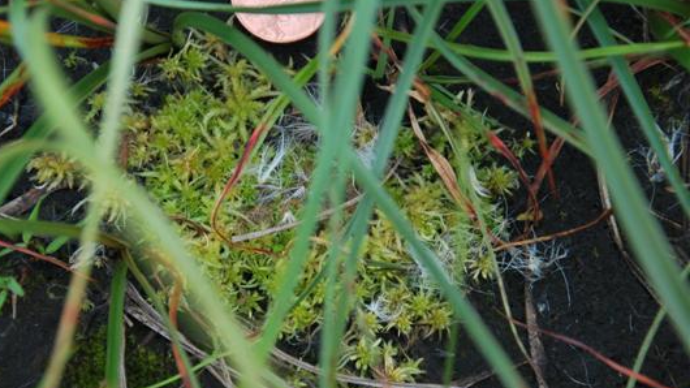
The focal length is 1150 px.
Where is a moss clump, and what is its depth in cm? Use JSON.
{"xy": [275, 194], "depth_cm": 31.4}
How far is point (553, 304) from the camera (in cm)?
31.7
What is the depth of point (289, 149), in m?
0.315
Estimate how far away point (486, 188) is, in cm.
31.6
